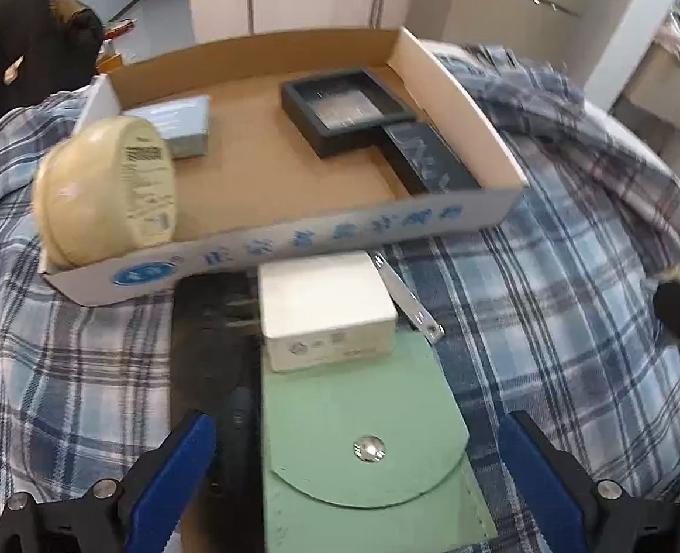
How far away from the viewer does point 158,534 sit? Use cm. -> approximately 6.2 cm
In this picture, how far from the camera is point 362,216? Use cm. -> approximately 15.4 cm
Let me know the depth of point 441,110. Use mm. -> approximately 224 mm
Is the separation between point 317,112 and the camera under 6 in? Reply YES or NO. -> NO
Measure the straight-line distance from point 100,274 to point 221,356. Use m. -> approximately 0.066 m
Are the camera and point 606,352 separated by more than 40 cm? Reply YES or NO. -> NO
